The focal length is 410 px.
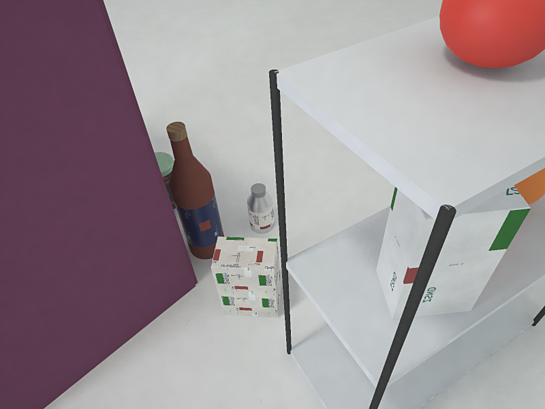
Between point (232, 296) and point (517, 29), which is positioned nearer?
point (517, 29)

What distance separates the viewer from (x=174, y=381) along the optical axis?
665mm

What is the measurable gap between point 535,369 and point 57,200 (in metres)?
0.747

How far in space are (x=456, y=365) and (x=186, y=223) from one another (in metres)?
0.518

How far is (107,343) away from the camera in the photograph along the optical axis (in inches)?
26.86

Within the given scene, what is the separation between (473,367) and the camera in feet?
2.111

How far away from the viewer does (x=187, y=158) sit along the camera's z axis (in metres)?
0.674

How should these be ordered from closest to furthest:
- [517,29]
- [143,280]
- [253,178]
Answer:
[517,29] → [143,280] → [253,178]

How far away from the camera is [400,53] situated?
0.330 m

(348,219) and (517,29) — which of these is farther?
(348,219)

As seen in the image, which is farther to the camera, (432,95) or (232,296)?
(232,296)

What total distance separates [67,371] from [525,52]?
72.0cm

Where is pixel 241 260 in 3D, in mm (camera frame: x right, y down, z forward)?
(-49, 88, 642)

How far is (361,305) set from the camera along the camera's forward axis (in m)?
0.452

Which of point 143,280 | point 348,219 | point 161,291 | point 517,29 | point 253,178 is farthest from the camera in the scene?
point 253,178

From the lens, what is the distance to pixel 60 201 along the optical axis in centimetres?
49.1

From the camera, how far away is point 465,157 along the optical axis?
0.780 ft

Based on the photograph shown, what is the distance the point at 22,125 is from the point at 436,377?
661mm

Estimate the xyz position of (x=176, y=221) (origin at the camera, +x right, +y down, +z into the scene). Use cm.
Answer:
(-15.8, 2.8, 66.4)

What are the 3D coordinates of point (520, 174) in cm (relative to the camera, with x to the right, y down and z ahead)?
(14.2, -1.7, 23.2)

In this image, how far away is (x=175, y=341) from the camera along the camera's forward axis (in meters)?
0.714

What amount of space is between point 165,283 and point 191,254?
0.437 feet

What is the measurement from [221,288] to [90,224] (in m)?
0.239
